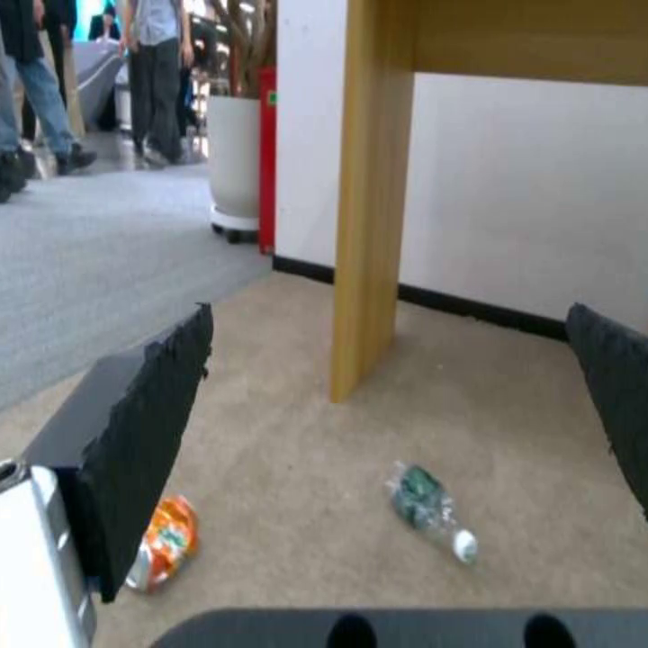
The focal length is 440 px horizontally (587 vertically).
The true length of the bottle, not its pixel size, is sixteen centimetres.
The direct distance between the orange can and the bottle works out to thirty-seven centimetres.
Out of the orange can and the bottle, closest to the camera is the orange can.
